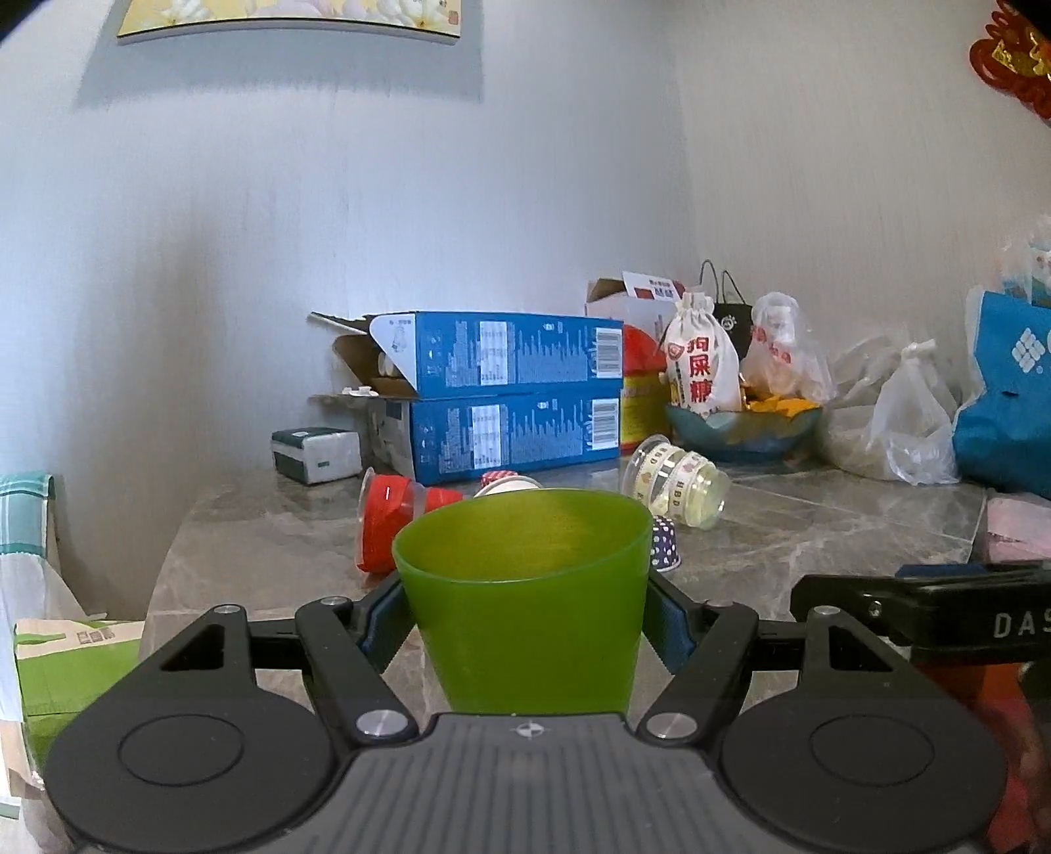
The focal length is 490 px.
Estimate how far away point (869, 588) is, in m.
0.117
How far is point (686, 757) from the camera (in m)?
0.051
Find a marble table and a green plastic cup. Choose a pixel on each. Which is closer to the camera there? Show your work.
Marble table: at (822, 533), depth ~ 36.5 cm
Green plastic cup: at (526, 592), depth ~ 10.2 cm
Depths: 10.2 < 36.5
Closer: green plastic cup
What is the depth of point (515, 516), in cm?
16.5
